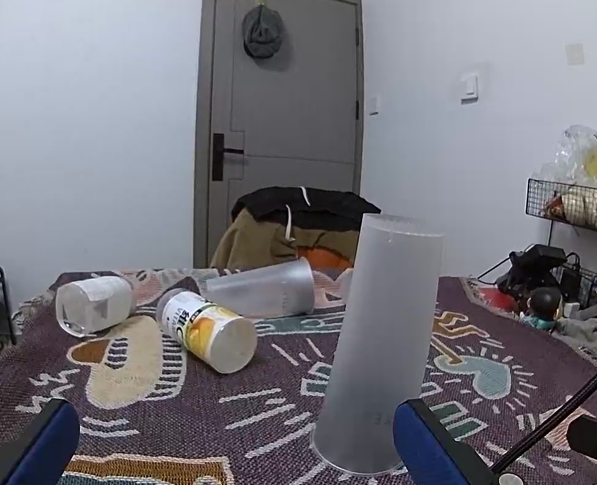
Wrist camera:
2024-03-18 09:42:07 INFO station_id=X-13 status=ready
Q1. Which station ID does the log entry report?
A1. The log entry reports station ID X-13.

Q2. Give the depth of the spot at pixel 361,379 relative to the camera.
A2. 9.5in

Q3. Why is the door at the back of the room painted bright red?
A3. It isn't red; it's grey.

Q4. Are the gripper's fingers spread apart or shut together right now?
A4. The gripper is open, with its two fingers spread wide apart.

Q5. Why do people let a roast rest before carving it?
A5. Resting lets the juices settle back into the meat so it stays moist when cut.

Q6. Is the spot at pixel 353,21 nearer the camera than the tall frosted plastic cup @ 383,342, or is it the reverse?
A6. the tall frosted plastic cup @ 383,342

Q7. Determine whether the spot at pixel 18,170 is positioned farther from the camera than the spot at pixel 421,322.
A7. yes

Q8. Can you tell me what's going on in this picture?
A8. Several plastic cups, some tipped over, sit on a patterned cloth in a room with a closed door at the back, with gripper fingers showing at the bottom.

